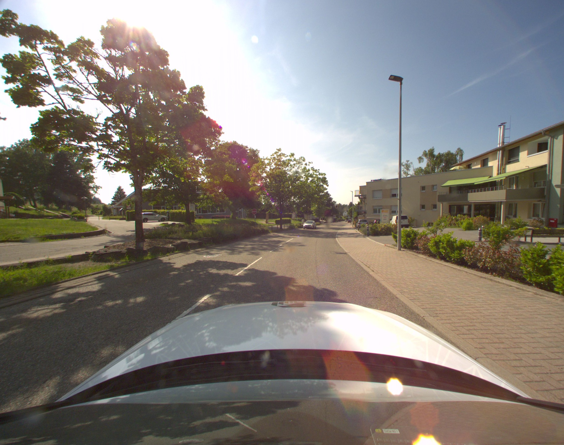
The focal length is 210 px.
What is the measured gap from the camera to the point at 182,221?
116ft

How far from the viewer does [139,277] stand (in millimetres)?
5798

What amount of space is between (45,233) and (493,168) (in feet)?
148

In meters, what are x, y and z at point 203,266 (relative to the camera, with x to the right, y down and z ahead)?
(-2.81, 1.51, 7.15)

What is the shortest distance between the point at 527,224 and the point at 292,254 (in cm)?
2336

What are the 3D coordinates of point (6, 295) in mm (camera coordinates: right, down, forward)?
(-5602, 1472, 4227)

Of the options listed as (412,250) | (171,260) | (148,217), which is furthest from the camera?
(148,217)

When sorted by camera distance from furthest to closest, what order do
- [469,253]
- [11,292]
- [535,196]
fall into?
[535,196]
[469,253]
[11,292]

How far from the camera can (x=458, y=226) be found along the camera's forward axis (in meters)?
24.8

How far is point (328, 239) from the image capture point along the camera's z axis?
17.3m

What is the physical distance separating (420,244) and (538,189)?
20.5 meters

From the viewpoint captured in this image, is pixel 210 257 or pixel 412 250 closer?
pixel 210 257

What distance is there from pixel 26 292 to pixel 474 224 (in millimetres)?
28875

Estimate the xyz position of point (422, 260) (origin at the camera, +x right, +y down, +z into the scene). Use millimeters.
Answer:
(4863, 1379, 7528)

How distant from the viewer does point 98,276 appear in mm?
5798

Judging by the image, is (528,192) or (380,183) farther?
(380,183)

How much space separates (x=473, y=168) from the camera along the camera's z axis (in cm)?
2795

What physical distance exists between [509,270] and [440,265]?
5.30ft

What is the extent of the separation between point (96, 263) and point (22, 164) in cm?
10823

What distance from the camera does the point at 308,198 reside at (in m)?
45.5

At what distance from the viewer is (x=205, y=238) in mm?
12912

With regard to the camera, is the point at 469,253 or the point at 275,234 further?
the point at 275,234

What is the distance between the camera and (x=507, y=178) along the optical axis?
2419 centimetres
